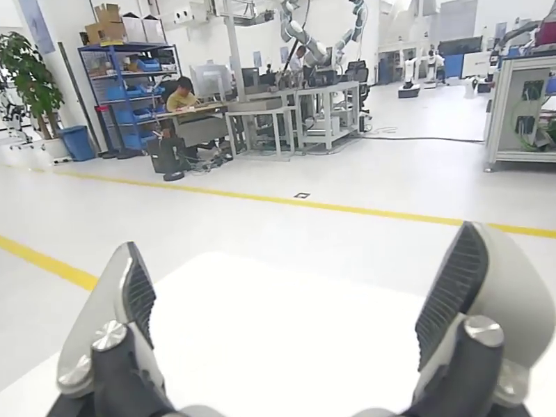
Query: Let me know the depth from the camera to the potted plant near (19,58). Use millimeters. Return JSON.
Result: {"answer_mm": 4439}
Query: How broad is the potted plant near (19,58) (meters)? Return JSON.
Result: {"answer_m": 0.516}
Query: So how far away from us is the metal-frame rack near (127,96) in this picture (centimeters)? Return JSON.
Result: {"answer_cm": 471.9}
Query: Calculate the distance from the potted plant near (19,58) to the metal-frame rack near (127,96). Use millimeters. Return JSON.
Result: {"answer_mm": 1475}
